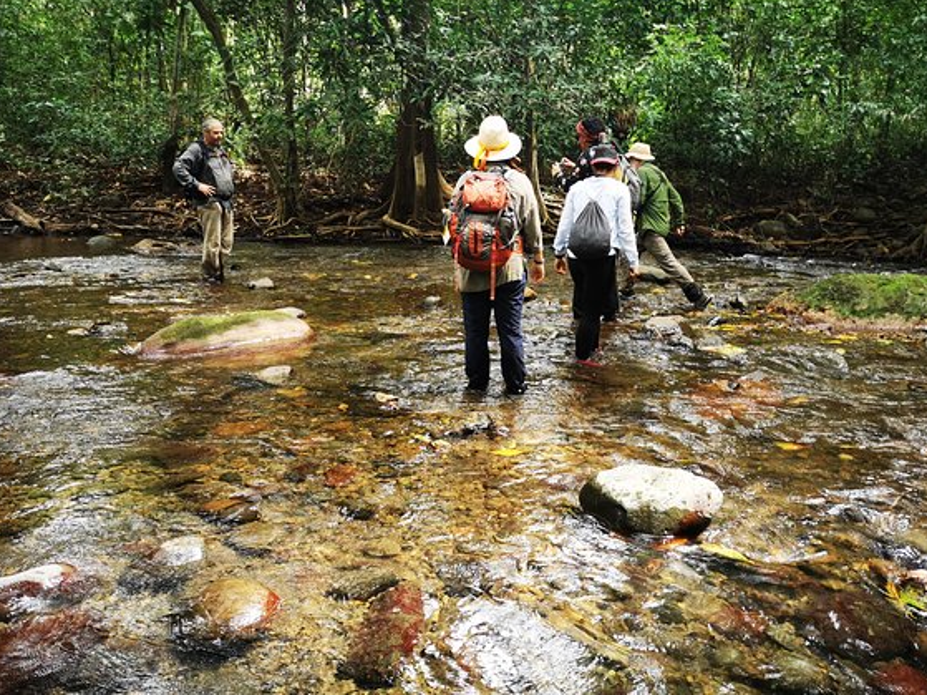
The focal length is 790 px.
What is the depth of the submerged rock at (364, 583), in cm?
341.0
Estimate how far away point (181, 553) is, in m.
3.60
